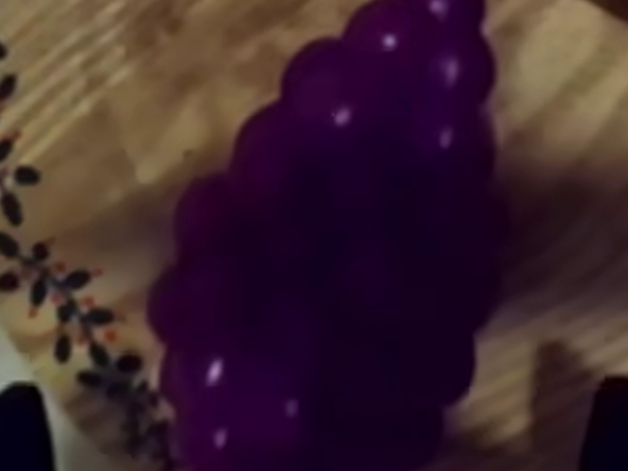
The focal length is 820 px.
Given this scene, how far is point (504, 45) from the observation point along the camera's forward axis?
18.5 centimetres

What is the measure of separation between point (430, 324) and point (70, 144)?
0.355 feet

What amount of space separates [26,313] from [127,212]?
4.2cm

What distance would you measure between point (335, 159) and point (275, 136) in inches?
0.49

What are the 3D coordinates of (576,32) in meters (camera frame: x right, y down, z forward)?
(0.061, -0.048, 0.181)

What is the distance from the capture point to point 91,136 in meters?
0.207

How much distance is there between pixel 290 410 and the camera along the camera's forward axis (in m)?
0.156

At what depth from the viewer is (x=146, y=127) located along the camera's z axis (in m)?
0.205

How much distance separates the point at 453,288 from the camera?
15.7 centimetres

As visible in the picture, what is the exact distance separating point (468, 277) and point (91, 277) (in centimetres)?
10.4

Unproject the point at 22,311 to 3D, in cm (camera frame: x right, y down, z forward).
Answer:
(-8.1, 2.1, 21.6)

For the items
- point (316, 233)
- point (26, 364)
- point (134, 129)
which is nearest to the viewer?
point (316, 233)

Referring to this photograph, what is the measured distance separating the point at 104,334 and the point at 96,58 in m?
0.073

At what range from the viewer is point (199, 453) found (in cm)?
16.7

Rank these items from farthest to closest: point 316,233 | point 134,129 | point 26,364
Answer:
point 26,364, point 134,129, point 316,233

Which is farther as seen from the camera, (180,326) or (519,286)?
(519,286)

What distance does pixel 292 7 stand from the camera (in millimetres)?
194

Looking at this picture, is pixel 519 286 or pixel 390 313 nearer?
pixel 390 313

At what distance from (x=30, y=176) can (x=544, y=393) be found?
14.5 centimetres

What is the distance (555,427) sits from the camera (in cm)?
19.6

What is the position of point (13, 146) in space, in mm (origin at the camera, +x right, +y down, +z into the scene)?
(-80, -24, 209)

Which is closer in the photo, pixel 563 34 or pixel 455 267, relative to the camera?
pixel 455 267

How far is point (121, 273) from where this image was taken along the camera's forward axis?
21.1cm
